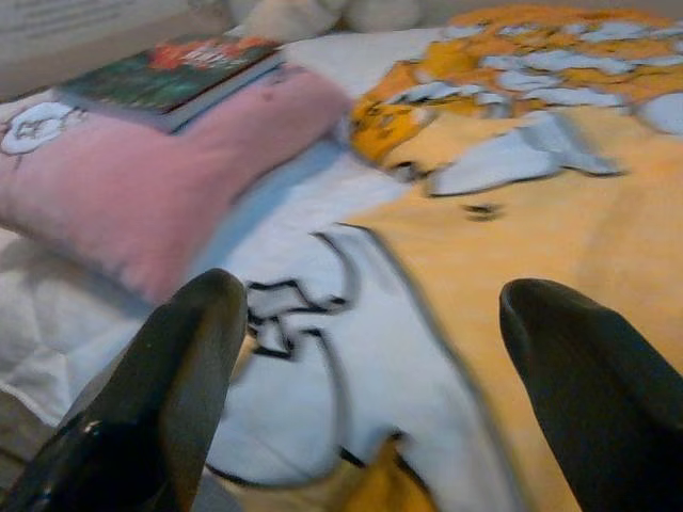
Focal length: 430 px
How far is the spot at pixel [575, 84] from where the picture was taken? [centimetres] Say it as you would aloud. Sixty-two centimetres
Compute the depth of the spot at pixel [360, 346] in camera coordinates. [centimetres] Say it as you would aloud. Twenty-six centimetres
how far away is the spot at pixel [430, 112] from the spot at pixel [360, 346]
[centimetres] Say it as you would aloud. Thirty-two centimetres
How much distance separates the camera from the spot at pixel [280, 421]? [centimetres] Say it as you would aloud. Twenty-six centimetres
Distance of the spot at pixel [327, 454] relative to the spot at pixel [575, 84]? [centimetres] Say it as you would aloud. Sixty-two centimetres
Give me the depth of the spot at pixel [430, 112]. [centimetres] Say it as you would aloud. Forty-eight centimetres
Find the distance between the spot at pixel [280, 421] and the spot at pixel [375, 192]. [centimetres] Say it as you would aloud. Twenty-four centimetres
